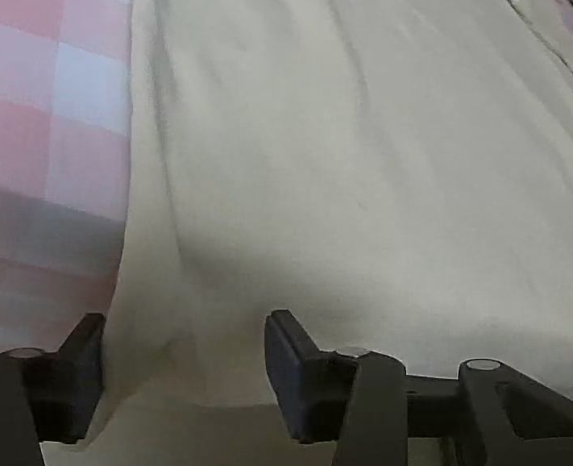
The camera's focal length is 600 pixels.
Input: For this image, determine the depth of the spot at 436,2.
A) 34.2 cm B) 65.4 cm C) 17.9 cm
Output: A
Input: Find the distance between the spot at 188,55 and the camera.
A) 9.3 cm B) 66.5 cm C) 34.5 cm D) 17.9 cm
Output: D
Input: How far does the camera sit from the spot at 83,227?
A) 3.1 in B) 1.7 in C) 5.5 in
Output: C
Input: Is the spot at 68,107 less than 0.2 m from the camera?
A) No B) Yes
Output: B
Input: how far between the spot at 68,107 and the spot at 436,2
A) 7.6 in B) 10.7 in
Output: B
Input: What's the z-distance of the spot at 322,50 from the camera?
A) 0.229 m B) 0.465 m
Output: A
